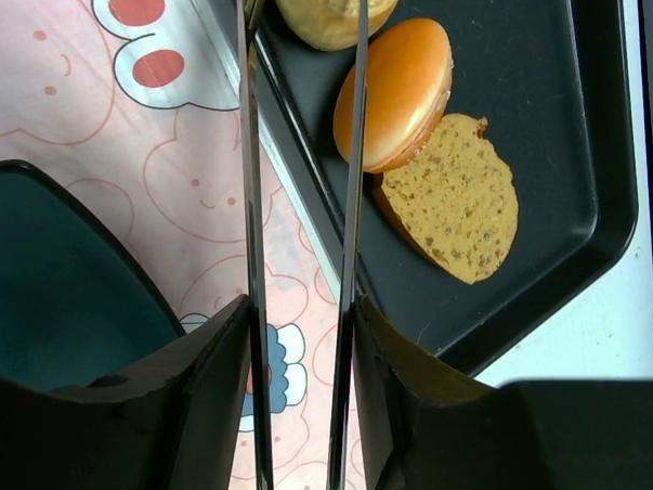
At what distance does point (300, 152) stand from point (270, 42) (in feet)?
0.185

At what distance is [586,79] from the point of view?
307 mm

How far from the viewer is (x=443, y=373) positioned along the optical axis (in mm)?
80

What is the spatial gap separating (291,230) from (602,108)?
0.248 metres

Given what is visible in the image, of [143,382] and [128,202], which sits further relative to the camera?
[128,202]

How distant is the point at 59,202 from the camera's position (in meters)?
0.170

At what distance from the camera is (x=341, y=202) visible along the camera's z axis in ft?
0.823

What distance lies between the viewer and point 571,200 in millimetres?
338

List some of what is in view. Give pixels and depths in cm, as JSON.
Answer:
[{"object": "orange roll", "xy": [397, 88], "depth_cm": 19.6}, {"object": "toasted slice", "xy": [455, 202], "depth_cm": 25.8}, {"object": "mat", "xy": [179, 175], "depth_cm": 20.7}, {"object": "bread", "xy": [325, 12], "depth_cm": 18.9}, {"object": "black tray", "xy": [536, 77], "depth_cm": 29.2}]

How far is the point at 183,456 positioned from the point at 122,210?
6.22 inches

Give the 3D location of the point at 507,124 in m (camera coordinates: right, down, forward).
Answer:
(0.123, -0.082, 0.290)

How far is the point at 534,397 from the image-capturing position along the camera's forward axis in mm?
33

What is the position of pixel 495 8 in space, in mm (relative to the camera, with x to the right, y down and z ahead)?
(104, -146, 265)

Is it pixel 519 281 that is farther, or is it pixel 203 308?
pixel 519 281

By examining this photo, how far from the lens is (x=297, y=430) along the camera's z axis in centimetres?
27.5

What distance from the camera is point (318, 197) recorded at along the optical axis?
24.2cm

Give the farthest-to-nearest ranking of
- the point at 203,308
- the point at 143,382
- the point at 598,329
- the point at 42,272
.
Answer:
1. the point at 598,329
2. the point at 203,308
3. the point at 42,272
4. the point at 143,382

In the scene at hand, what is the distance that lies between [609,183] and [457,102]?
0.526 feet
